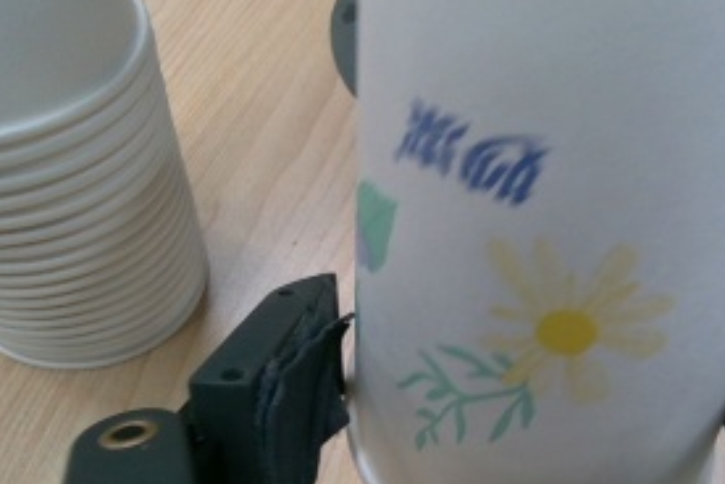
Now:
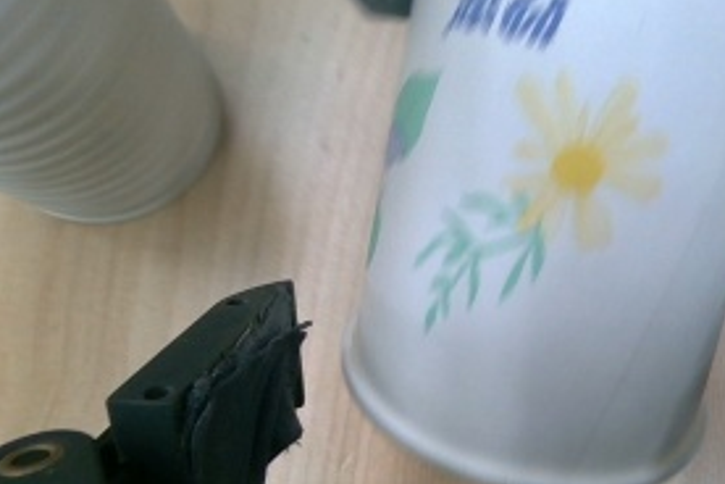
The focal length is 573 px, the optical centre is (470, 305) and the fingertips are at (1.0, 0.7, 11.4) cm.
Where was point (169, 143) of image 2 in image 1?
[155, 301]
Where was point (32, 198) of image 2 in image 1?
out of view
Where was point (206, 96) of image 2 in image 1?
[198, 270]
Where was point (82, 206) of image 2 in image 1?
[44, 346]
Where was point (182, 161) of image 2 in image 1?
[159, 321]
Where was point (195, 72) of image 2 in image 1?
[194, 247]
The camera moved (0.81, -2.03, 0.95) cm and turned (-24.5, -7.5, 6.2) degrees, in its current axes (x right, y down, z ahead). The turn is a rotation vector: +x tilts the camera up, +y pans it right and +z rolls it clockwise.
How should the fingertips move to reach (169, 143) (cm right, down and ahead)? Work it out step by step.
In image 1: (155, 301)
Lens distortion: small
With the camera's turn undone = (155, 301) rotated by (24.5, 7.5, -6.2) degrees = (213, 81)
Disparity in y = 81 - 143 = -62 px
Pixels from centre = 81 - 305 = -224 px
Depth = (focal length · move down - pixels from centre · move ahead) / disparity = (573 · (-2.03) - (-224) · 0.95) / (-62) = (-1163.19 - (-212.8)) / (-62) = -950.39 / (-62) = 15.3 cm
Right of the camera = (x - centre x) · depth / focal length = (169 - 470) · 15.3 / 573 = -8.0 cm
Down from the camera = (y - centre y) · depth / focal length = (143 - 305) · 15.3 / 573 = -4.3 cm
From the fingertips = (right, down, depth) - fingertips = (-8.0, -4.3, 15.3) - (1.0, 0.7, 11.4) = (-9.0, -5.0, 3.9) cm
Would the fingertips close on that exact spot? no
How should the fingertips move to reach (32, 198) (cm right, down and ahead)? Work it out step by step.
In image 1: out of view, so can't triangulate
Estimated depth ≈ 15.5 cm
Right of the camera ≈ -12.0 cm
Down from the camera ≈ -2.9 cm
From the fingertips = (right, down, depth) - fingertips = (-12.0, -2.9, 15.5) - (1.0, 0.7, 11.4) = (-13.0, -3.6, 4.1) cm
Would the fingertips close on that exact spot? no
